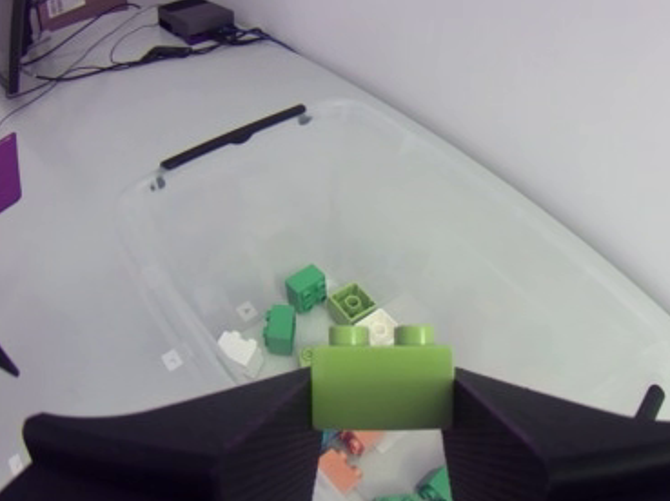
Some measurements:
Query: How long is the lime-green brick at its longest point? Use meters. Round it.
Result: It comes to about 0.03 m.
